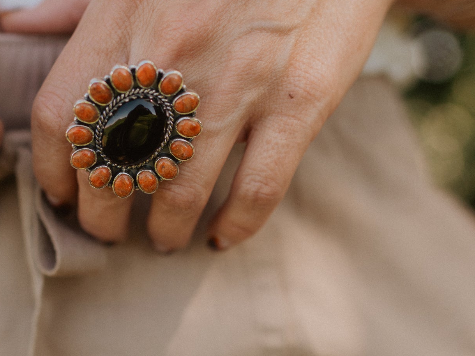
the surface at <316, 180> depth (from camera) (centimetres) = 32
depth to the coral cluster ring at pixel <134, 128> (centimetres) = 23
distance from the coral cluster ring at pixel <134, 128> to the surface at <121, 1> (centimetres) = 4
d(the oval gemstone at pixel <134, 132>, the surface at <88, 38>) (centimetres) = 3
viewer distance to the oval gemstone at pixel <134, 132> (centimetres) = 23
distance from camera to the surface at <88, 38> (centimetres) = 24
